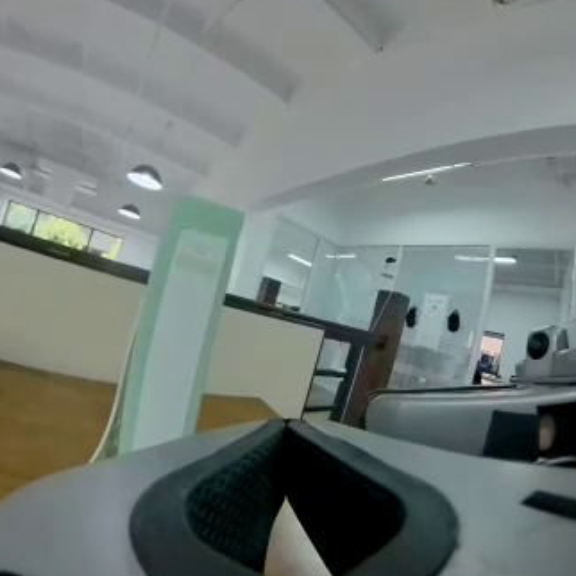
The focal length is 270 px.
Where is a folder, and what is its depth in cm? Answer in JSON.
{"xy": [179, 340], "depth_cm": 14.5}
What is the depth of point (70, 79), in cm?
265.2
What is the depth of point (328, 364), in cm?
139.4
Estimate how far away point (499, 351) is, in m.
4.98
